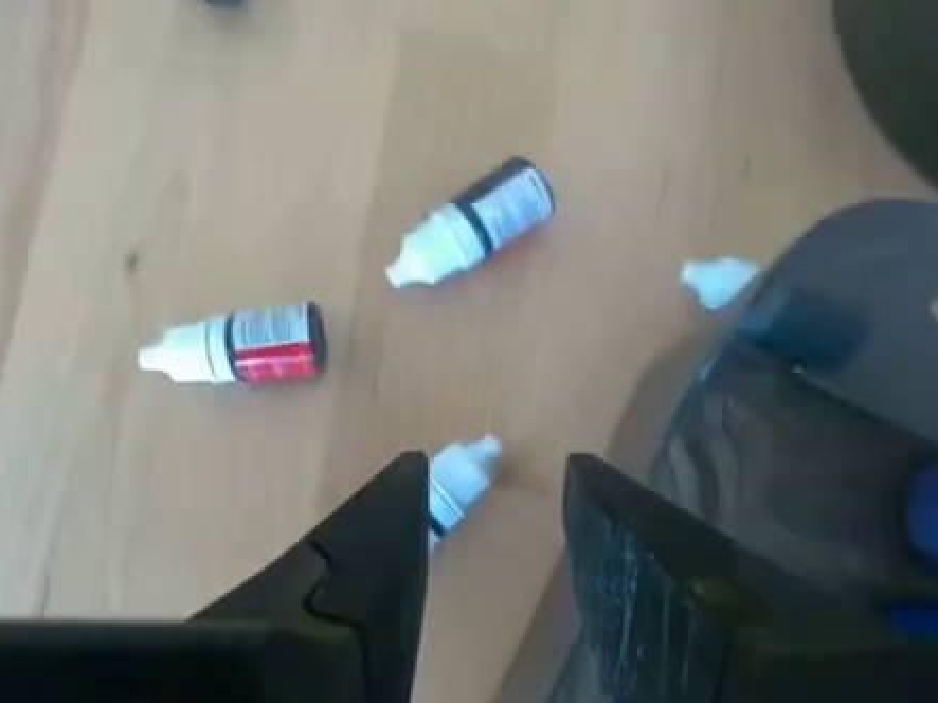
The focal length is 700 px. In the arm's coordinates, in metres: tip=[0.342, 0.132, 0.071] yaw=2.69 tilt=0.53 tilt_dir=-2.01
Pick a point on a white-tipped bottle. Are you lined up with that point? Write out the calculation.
White-tipped bottle: at (462, 471)
Spot straight below the gripper: (476, 498)
Offset right in the image ≈ -0.004 m
Offset up in the image ≈ 0.007 m
Image right, in the arm's axes = (cos(yaw), sin(yaw)) = (cos(2.69), sin(2.69)) = (-0.900, 0.436)
Image up, in the arm's axes = (-sin(yaw), cos(yaw)) = (-0.436, -0.900)
Move = offset right × image right + offset up × image up = -0.004 × (-0.900, 0.436) + 0.007 × (-0.436, -0.900) = (0.001, -0.008) m
Goal = tip + move = (0.342, 0.132) + (0.001, -0.008) = (0.343, 0.124) m
Distance to move = √(0.001² + (-0.008)²) = 0.008 m
Lined up (within 0.02 m)? 0.008 < 0.02, so yes
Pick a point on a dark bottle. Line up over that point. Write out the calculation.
Dark bottle: at (477, 217)
Spot straight below the gripper: (476, 498)
Offset right in the image ≈ 0.000 m
Offset up in the image ≈ 0.071 m
Image right, in the arm's axes = (cos(yaw), sin(yaw)) = (cos(2.69), sin(2.69)) = (-0.900, 0.436)
Image up, in the arm's axes = (-sin(yaw), cos(yaw)) = (-0.436, -0.900)
Move = offset right × image right + offset up × image up = 0.000 × (-0.900, 0.436) + 0.071 × (-0.436, -0.900) = (-0.031, -0.064) m
Goal = tip + move = (0.342, 0.132) + (-0.031, -0.064) = (0.311, 0.068) m
Distance to move = √((-0.031)² + (-0.064)²) = 0.071 m
Lined up before the move (within 0.02 m)? 0.071 ≥ 0.02, so no
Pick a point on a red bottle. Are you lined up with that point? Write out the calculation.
Red bottle: at (242, 346)
Spot straight below the gripper: (476, 498)
Offset right in the image ≈ -0.059 m
Offset up in the image ≈ 0.038 m
Image right, in the arm's axes = (cos(yaw), sin(yaw)) = (cos(2.69), sin(2.69)) = (-0.900, 0.436)
Image up, in the arm's axes = (-sin(yaw), cos(yaw)) = (-0.436, -0.900)
Move = offset right × image right + offset up × image up = -0.059 × (-0.900, 0.436) + 0.038 × (-0.436, -0.900) = (0.037, -0.060) m
Goal = tip + move = (0.342, 0.132) + (0.037, -0.060) = (0.379, 0.072) m
Distance to move = √(0.037² + (-0.060)²) = 0.070 m
Lined up (within 0.02 m)? 0.070 ≥ 0.02, so no
